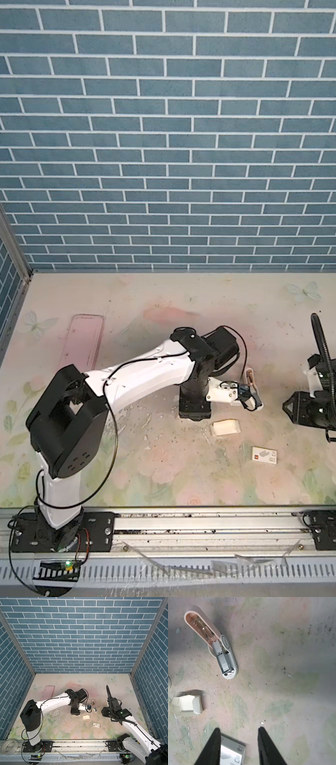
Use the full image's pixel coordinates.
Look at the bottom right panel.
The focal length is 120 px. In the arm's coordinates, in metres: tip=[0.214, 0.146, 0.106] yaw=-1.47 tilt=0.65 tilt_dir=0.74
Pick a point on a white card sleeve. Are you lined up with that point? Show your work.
White card sleeve: at (232, 752)
Spot straight below the gripper: (261, 703)
Gap right in the image ≈ -0.042 m
Gap up in the image ≈ -0.070 m
Image right, in the arm's axes = (cos(yaw), sin(yaw)) = (cos(-1.47), sin(-1.47)) = (0.101, -0.995)
Image up, in the arm's axes = (-sin(yaw), cos(yaw)) = (0.995, 0.101)
Move = gap right * image right + gap up * image up = -0.042 * (0.101, -0.995) + (-0.070) * (0.995, 0.101) = (-0.074, 0.035) m
Target = tip + move = (0.214, 0.146) + (-0.074, 0.035) = (0.140, 0.181) m
Distance to move = sqrt((-0.074)^2 + 0.035^2) = 0.082 m
Lined up (within 0.02 m)? 0.082 >= 0.02, so no
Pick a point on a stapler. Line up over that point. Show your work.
Stapler: at (200, 621)
Spot straight below the gripper: (261, 703)
Gap right in the image ≈ -0.071 m
Gap up in the image ≈ 0.110 m
Image right, in the arm's axes = (cos(yaw), sin(yaw)) = (cos(-1.47), sin(-1.47)) = (0.101, -0.995)
Image up, in the arm's axes = (-sin(yaw), cos(yaw)) = (0.995, 0.101)
Move = gap right * image right + gap up * image up = -0.071 * (0.101, -0.995) + 0.110 * (0.995, 0.101) = (0.102, 0.082) m
Target = tip + move = (0.214, 0.146) + (0.102, 0.082) = (0.316, 0.228) m
Distance to move = sqrt(0.102^2 + 0.082^2) = 0.131 m
Lined up before moving (within 0.02 m)? 0.131 >= 0.02, so no
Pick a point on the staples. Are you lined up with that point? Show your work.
Staples: at (224, 660)
Spot straight below the gripper: (261, 703)
Gap right in the image ≈ -0.054 m
Gap up in the image ≈ 0.063 m
Image right, in the arm's axes = (cos(yaw), sin(yaw)) = (cos(-1.47), sin(-1.47)) = (0.101, -0.995)
Image up, in the arm's axes = (-sin(yaw), cos(yaw)) = (0.995, 0.101)
Move = gap right * image right + gap up * image up = -0.054 * (0.101, -0.995) + 0.063 * (0.995, 0.101) = (0.057, 0.060) m
Target = tip + move = (0.214, 0.146) + (0.057, 0.060) = (0.271, 0.206) m
Distance to move = sqrt(0.057^2 + 0.060^2) = 0.083 m
Lined up (within 0.02 m)? 0.083 >= 0.02, so no
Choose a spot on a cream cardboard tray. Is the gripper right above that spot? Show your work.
Cream cardboard tray: at (187, 705)
Spot straight below the gripper: (261, 703)
Gap right in the image ≈ -0.149 m
Gap up in the image ≈ -0.017 m
Image right, in the arm's axes = (cos(yaw), sin(yaw)) = (cos(-1.47), sin(-1.47)) = (0.101, -0.995)
Image up, in the arm's axes = (-sin(yaw), cos(yaw)) = (0.995, 0.101)
Move = gap right * image right + gap up * image up = -0.149 * (0.101, -0.995) + (-0.017) * (0.995, 0.101) = (-0.032, 0.147) m
Target = tip + move = (0.214, 0.146) + (-0.032, 0.147) = (0.182, 0.293) m
Distance to move = sqrt((-0.032)^2 + 0.147^2) = 0.150 m
Lined up (within 0.02 m)? 0.150 >= 0.02, so no
